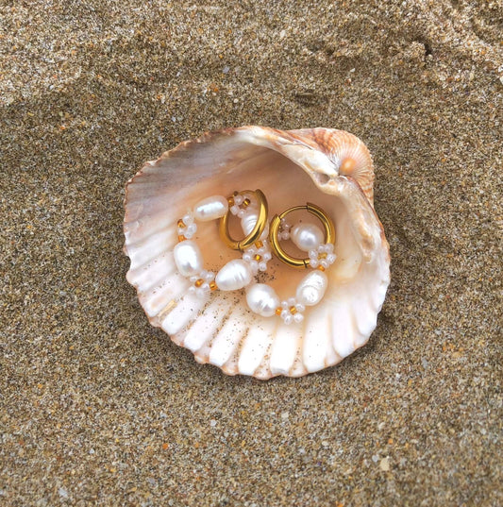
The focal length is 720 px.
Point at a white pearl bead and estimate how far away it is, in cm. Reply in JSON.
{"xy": [188, 258], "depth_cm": 15.2}
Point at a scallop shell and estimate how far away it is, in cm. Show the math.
Location: (284, 189)
Edge pixels: (127, 185), (382, 302)
Span in the image = √((382 − 127)² + (302 − 185)²) = 281 px
Actual span ≈ 6.0 cm
Distance from the camera = focal length × actual span ÷ span in the image = 720 × 6.0 ÷ 281 = 15.4 cm
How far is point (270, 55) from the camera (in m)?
0.155
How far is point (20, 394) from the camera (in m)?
0.149
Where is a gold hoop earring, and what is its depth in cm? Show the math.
Location: (277, 225)
Edge pixels: (274, 252), (326, 214)
Span in the image = √((326 − 274)² + (252 − 214)²) = 64 px
Actual span ≈ 1.4 cm
Distance from the camera = focal length × actual span ÷ span in the image = 720 × 1.4 ÷ 64 = 15.7 cm
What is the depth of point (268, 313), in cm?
15.3
